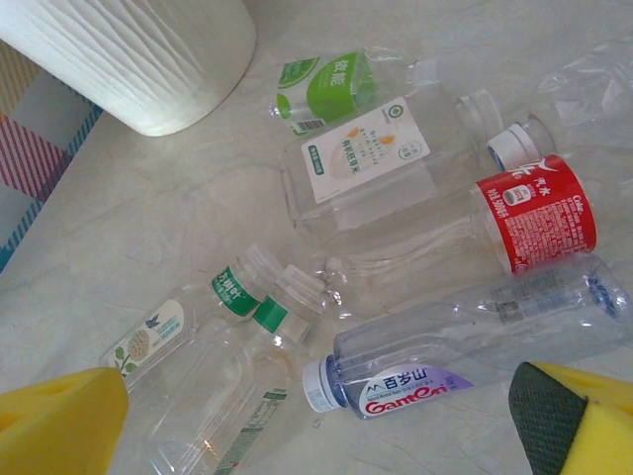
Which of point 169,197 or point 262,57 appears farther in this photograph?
point 262,57

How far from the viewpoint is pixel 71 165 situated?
567mm

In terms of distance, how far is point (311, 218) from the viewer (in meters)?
0.29

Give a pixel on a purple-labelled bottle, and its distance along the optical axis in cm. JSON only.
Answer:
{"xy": [465, 346], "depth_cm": 20.8}

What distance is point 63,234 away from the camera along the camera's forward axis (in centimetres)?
50.6

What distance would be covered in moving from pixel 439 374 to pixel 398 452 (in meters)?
0.07

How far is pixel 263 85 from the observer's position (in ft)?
1.47

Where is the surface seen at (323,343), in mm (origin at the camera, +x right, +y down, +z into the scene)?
(9, 80, 295)

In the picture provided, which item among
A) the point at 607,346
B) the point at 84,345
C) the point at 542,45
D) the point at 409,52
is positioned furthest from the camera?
the point at 84,345

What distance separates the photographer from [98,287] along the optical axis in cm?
43.2

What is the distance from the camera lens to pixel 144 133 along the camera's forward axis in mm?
488

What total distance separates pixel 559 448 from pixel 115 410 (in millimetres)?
96

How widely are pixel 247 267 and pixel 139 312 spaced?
0.17 metres

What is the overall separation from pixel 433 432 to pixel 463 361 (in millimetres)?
65

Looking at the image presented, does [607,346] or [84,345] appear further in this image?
[84,345]

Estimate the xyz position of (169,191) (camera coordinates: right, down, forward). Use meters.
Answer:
(-0.164, -0.055, 0.446)

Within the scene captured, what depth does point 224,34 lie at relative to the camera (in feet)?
1.38

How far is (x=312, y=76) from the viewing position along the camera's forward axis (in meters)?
0.33
